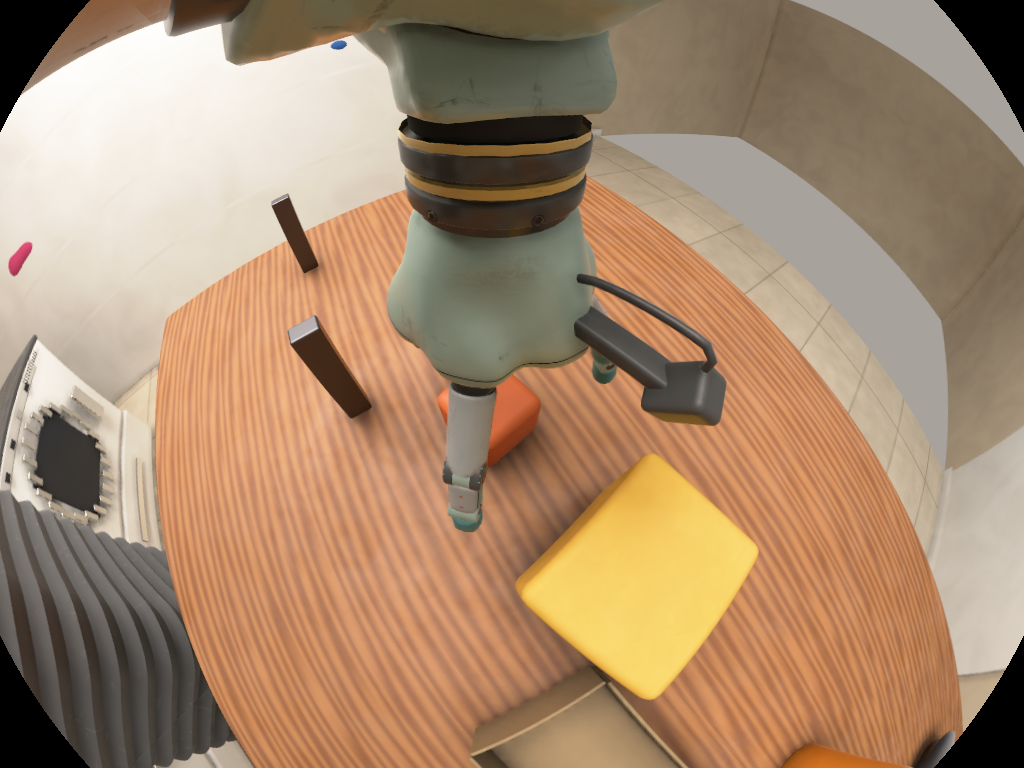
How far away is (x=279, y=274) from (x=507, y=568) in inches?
18.56

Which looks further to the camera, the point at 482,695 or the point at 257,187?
the point at 257,187

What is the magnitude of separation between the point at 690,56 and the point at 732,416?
171.29 inches

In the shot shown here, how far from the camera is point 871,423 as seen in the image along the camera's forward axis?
45.87 inches

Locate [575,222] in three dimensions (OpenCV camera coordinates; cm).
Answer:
(2.1, -5.4, 10.5)

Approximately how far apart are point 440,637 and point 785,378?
45.0 cm

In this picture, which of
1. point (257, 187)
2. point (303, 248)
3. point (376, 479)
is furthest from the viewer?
point (257, 187)

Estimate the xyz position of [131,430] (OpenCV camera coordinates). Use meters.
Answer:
(-1.775, 0.217, 0.877)

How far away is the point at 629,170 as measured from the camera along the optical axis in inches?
88.84

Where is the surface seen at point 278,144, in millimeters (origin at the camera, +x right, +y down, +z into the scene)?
(-1019, -1045, 995)

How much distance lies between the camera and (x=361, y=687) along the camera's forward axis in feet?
0.570

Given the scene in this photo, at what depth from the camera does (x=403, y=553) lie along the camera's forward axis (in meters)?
0.235

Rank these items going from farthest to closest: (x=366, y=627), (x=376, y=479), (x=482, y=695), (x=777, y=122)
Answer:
(x=777, y=122) → (x=376, y=479) → (x=366, y=627) → (x=482, y=695)

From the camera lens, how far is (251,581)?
206 millimetres

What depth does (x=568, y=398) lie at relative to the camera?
0.308m

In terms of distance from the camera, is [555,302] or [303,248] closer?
[555,302]

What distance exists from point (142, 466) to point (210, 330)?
144.5cm

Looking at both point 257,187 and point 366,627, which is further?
point 257,187

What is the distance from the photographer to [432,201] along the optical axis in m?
0.084

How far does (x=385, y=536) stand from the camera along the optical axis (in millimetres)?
241

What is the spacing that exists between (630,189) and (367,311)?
7.772ft

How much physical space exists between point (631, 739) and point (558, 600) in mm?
178

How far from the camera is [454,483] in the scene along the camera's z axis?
0.155m
